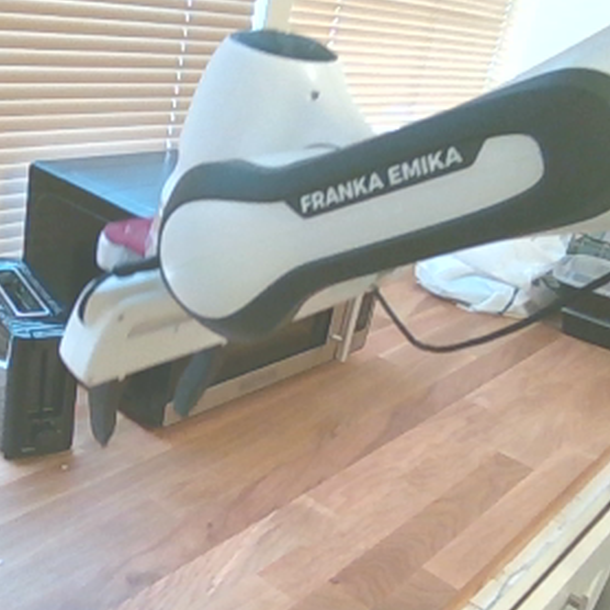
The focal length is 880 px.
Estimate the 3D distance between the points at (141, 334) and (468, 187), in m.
0.298
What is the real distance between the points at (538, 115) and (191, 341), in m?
0.361
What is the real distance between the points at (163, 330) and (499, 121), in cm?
32.3
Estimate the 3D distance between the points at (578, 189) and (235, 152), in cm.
23.5
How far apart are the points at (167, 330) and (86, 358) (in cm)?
6.9
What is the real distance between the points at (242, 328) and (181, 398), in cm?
30.4
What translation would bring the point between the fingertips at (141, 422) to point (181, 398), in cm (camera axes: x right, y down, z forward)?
3.4, -2.0, 1.6
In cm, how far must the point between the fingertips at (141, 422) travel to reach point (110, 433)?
4.9
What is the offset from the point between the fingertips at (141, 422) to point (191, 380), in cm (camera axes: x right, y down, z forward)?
4.3, -3.6, -0.1
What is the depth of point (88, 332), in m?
0.601
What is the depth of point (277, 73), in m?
0.516
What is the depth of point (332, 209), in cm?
41.6
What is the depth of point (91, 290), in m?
0.581
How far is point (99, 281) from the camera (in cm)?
58.2
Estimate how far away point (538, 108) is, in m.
0.356
